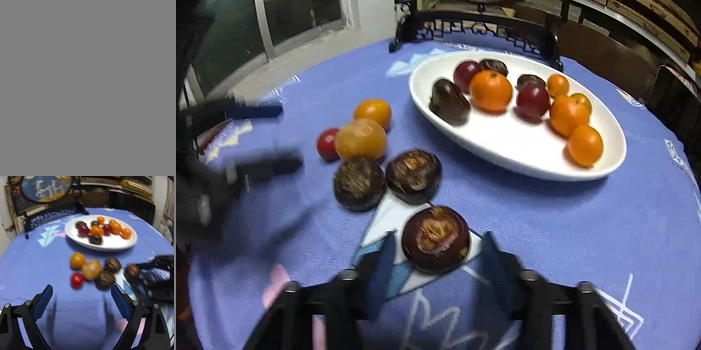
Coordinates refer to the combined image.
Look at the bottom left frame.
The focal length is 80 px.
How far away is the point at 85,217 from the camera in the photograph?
336 mm

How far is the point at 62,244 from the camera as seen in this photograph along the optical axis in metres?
0.25

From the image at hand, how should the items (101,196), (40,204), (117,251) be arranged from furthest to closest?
(101,196) > (40,204) > (117,251)

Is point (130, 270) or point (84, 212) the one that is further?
point (84, 212)

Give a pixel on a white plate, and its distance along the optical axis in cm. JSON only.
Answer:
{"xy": [109, 244], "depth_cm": 24.4}

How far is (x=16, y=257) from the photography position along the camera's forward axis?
22.3 cm

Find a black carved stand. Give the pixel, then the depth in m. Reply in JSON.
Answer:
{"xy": [52, 209], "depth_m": 0.360}

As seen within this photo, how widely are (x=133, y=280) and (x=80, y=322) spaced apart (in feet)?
0.44

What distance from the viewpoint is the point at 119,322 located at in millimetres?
111

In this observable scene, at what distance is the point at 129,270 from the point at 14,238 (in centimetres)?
56.2

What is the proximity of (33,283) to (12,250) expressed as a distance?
0.823ft

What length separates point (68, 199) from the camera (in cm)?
89.3

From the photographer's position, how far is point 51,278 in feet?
0.57

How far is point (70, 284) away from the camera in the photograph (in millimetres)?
166

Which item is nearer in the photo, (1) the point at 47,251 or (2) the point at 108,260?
(2) the point at 108,260

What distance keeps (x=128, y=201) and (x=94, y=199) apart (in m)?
1.40

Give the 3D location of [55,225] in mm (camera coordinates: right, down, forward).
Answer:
(-157, -188, 359)

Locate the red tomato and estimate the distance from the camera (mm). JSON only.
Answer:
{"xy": [76, 279], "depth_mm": 148}

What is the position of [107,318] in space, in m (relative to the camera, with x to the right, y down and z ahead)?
(0.038, 0.099, 0.119)

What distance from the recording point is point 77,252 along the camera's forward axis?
22.9 centimetres
